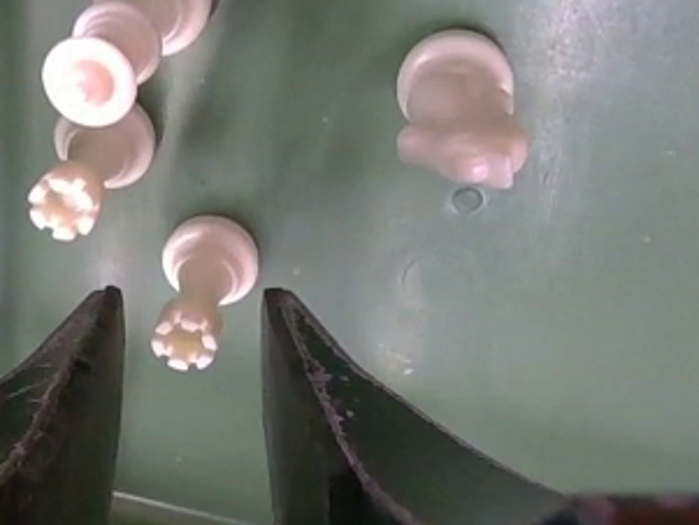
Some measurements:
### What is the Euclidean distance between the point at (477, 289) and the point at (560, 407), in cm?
The distance is about 3.2 centimetres.

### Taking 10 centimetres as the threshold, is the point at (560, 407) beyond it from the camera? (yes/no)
Yes.

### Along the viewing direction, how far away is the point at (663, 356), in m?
Somewhere near 0.178 metres.

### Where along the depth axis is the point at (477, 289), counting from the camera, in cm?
It's 17.2 centimetres away.

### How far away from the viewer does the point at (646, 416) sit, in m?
Roughly 0.187 metres from the viewpoint.

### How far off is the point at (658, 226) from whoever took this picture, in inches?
6.4 inches.

